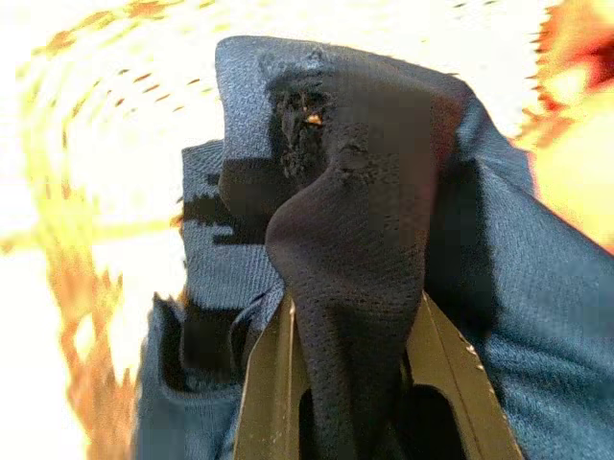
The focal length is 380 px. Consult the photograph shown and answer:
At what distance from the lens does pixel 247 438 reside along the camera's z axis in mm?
63

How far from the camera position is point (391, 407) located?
0.074m

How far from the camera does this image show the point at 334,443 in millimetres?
69

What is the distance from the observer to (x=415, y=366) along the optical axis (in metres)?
0.074

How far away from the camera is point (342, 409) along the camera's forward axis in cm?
7.0

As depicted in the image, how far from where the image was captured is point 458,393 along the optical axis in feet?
0.222

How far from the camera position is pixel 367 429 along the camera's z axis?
0.239 feet

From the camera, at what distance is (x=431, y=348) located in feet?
0.255
